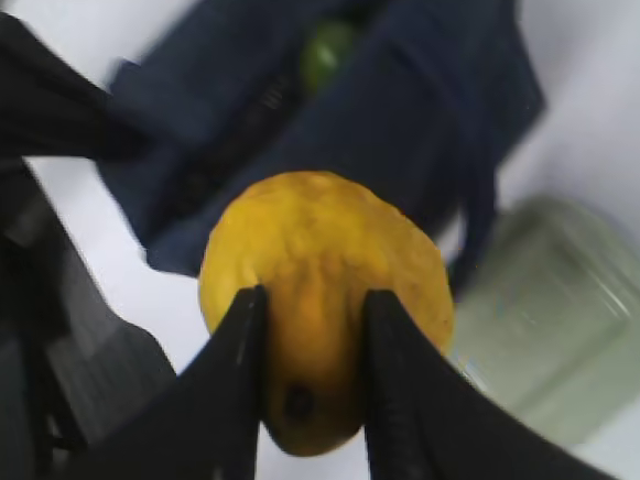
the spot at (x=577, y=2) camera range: 35.2 cm
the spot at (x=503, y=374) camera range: 34.3 cm
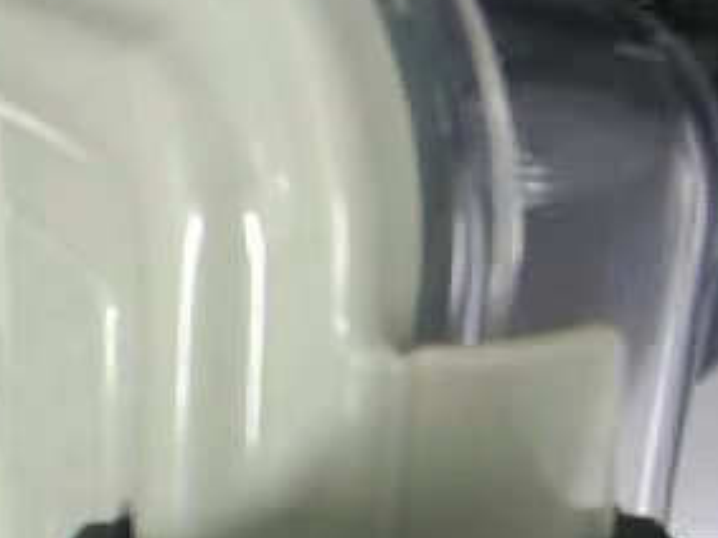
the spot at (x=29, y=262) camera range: 13.2 cm
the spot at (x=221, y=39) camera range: 10.0 cm
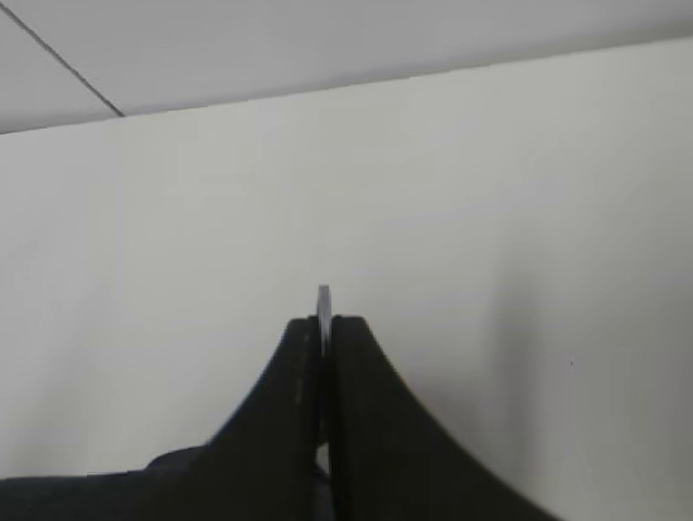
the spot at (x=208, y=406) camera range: 29.6 cm
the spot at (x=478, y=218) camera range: 27.3 cm
